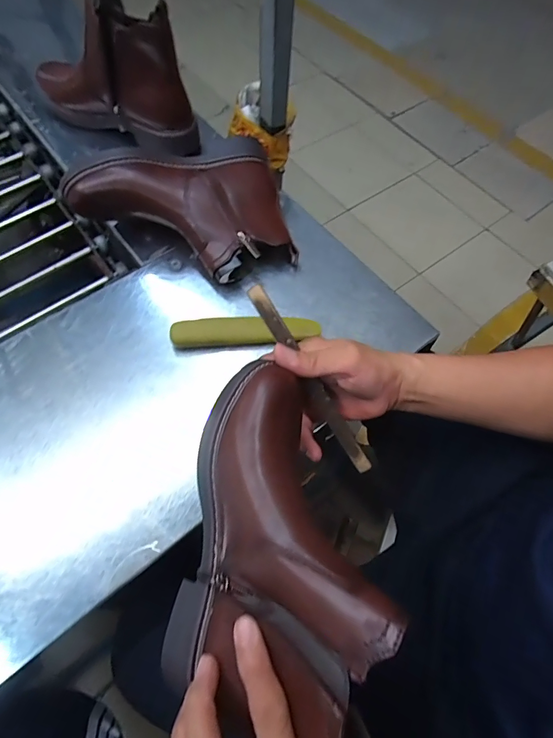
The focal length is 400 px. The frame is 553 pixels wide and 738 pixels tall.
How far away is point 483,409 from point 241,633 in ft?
0.903

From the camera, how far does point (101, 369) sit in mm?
451

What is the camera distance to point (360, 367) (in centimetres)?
33.0

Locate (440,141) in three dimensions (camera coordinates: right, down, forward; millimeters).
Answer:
(750, -1042, 1829)

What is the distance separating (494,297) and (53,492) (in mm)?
1595

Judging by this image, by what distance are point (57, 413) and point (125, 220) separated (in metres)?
0.261

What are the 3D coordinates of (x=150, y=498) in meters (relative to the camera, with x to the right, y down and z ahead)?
(-0.124, 0.127, 0.393)

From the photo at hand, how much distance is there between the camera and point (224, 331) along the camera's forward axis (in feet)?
1.475

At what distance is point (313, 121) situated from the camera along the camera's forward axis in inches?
72.92

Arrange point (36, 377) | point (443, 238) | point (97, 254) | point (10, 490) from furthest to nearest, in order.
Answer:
point (443, 238) > point (97, 254) > point (36, 377) > point (10, 490)

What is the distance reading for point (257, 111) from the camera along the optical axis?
0.603 metres

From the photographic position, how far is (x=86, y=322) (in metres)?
0.468

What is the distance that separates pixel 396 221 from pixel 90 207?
1.364 m

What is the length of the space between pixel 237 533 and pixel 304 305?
295mm

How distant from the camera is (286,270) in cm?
51.1

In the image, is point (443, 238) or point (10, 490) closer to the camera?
point (10, 490)

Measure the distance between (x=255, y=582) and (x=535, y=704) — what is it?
20.5cm

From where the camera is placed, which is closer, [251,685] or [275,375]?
[251,685]

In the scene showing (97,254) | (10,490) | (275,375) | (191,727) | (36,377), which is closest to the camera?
(191,727)

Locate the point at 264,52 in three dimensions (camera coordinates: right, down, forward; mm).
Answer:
(-15, -408, 514)

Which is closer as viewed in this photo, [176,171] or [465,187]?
[176,171]

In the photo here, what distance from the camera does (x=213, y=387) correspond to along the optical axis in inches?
17.87

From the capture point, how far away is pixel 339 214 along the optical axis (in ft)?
5.338
